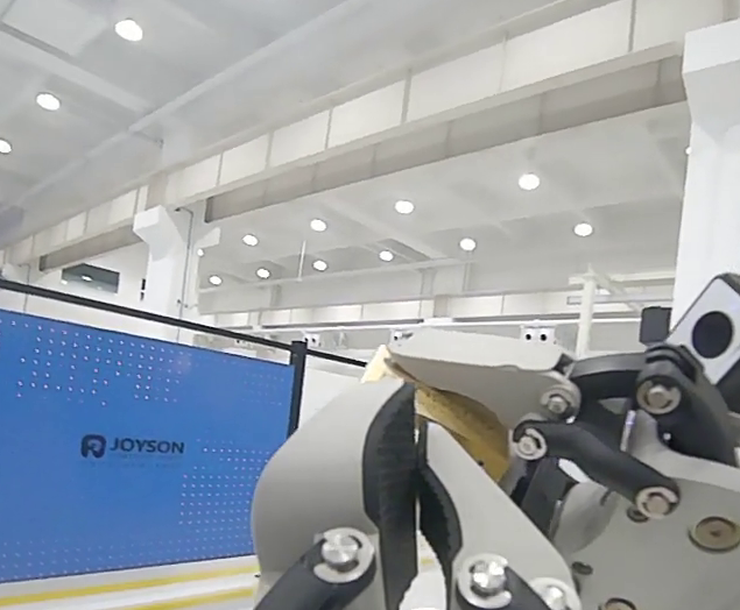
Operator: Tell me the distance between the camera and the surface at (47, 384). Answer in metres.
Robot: 1.97 m
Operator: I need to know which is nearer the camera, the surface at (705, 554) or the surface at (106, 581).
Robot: The surface at (705, 554)
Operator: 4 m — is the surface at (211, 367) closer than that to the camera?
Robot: Yes
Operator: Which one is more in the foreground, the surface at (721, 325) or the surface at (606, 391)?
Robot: The surface at (606, 391)
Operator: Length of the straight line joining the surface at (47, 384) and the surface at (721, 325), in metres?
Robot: 2.17 m
